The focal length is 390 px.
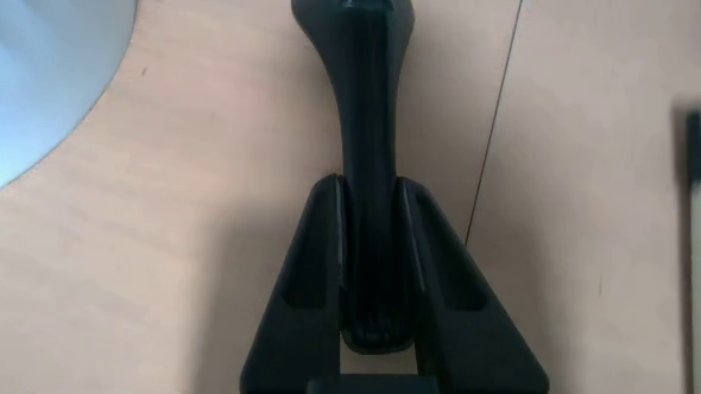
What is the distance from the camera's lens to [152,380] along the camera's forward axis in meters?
0.129

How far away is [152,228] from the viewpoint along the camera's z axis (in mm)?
146

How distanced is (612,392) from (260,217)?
13.7 centimetres

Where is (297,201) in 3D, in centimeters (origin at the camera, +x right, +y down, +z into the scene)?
(-2.0, 0.1, 14.7)

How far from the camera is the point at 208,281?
140 millimetres

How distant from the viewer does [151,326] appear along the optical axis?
5.28 inches

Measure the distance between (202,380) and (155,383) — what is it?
0.016 meters

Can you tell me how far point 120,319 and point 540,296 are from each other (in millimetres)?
150

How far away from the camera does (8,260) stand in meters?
0.141

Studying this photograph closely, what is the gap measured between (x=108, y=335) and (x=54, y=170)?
69mm

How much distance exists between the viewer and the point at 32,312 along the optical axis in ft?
0.443

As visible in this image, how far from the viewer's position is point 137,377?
0.425ft

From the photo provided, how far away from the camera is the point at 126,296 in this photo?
0.138m

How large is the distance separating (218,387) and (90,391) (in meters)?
0.045

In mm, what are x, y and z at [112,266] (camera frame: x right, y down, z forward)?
(-89, 26, 141)

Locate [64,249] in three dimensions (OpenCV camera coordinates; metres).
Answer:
(-0.108, 0.020, 0.143)

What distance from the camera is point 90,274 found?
140mm
